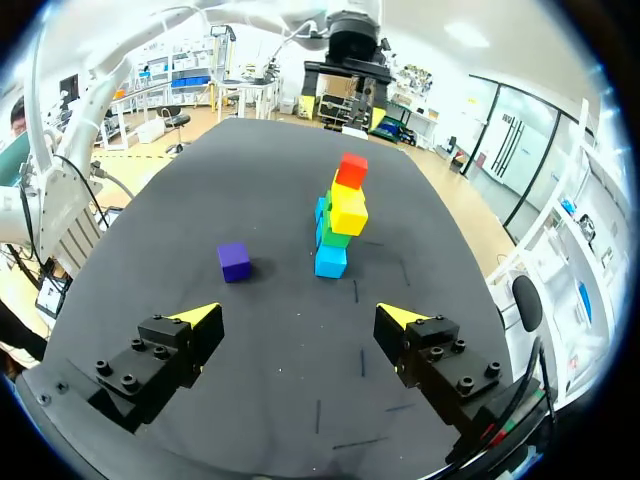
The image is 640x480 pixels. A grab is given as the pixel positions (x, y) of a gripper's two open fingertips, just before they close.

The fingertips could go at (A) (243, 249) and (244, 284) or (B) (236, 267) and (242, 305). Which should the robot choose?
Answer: A

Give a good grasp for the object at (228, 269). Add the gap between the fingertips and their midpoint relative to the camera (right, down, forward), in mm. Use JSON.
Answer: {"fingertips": [[212, 271], [256, 261]], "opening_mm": 53, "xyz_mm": [-82, 38, 229]}

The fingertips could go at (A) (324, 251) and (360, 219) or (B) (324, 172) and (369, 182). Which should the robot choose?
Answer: B

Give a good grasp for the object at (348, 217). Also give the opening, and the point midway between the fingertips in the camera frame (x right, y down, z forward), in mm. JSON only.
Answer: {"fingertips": [[329, 185], [367, 192]], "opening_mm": 47, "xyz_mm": [48, -51, 236]}

